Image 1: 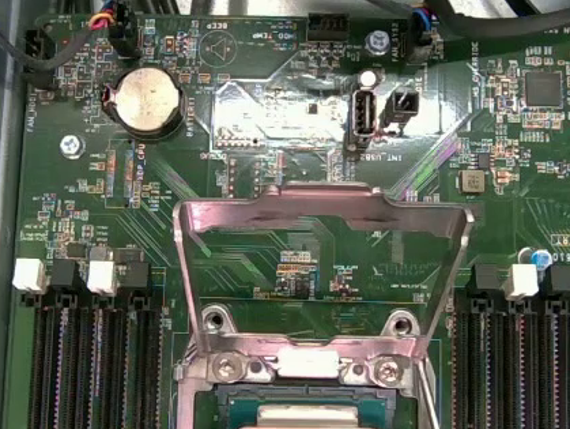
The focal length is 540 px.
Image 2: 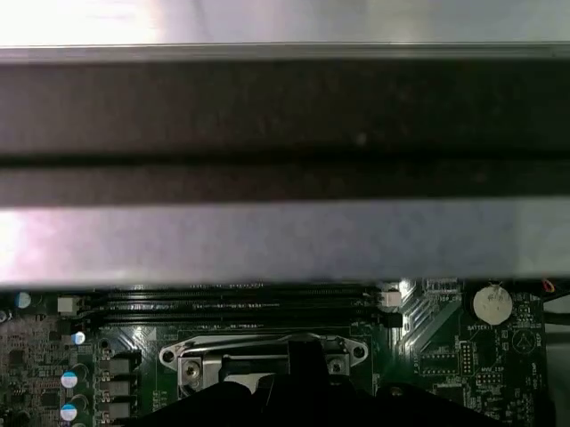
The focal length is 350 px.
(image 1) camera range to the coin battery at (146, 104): 6.4 inches
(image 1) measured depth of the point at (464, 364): 6.2 inches
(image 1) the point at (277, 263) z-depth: 6.4 inches
